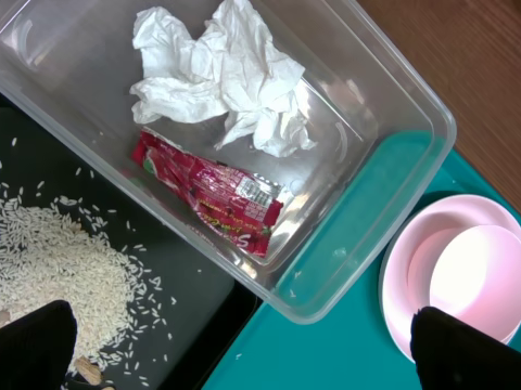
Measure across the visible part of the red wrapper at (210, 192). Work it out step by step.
True span ~ 13.1 cm
Edge pixels: (133, 154), (273, 224)
Span in the image = sqrt((273 - 133)**2 + (224 - 154)**2) = 157 px
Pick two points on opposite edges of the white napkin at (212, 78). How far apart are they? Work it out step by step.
True span ~ 11.9 cm
Edge pixels: (144, 78), (300, 78)
Span in the image = 300 - 144 = 156 px
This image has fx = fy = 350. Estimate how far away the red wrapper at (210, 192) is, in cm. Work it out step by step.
Distance = focal length * true span / span in the image = 350 * 13.1 / 157 = 29.2 cm
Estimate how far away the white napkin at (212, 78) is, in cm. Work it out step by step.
Distance = focal length * true span / span in the image = 350 * 11.9 / 156 = 26.7 cm
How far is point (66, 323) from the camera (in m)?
0.09
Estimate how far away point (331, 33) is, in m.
0.27
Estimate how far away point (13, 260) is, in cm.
28.3
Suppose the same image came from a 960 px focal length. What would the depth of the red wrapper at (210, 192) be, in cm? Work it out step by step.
Distance = focal length * true span / span in the image = 960 * 13.1 / 157 = 80.1 cm
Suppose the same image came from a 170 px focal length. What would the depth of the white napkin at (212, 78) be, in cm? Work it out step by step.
Distance = focal length * true span / span in the image = 170 * 11.9 / 156 = 13.0 cm
